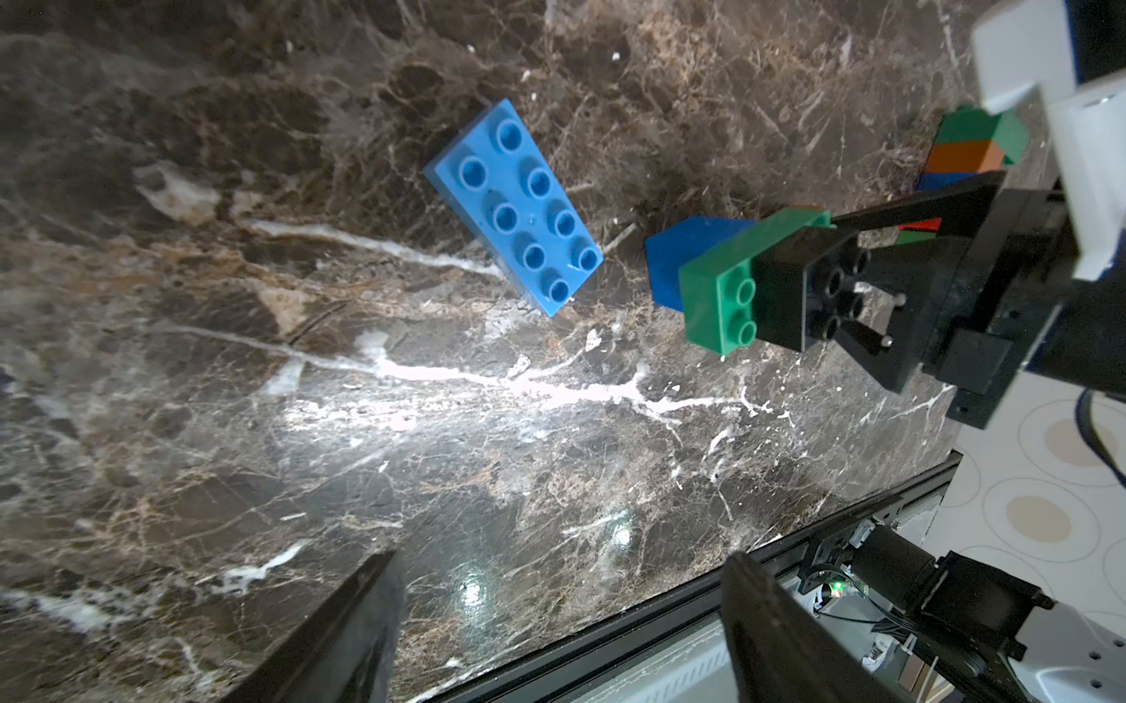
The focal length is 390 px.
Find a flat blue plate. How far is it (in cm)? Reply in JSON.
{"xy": [517, 206], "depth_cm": 13.4}
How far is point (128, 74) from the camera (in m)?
0.10
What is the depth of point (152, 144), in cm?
10.2
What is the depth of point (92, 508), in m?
0.12
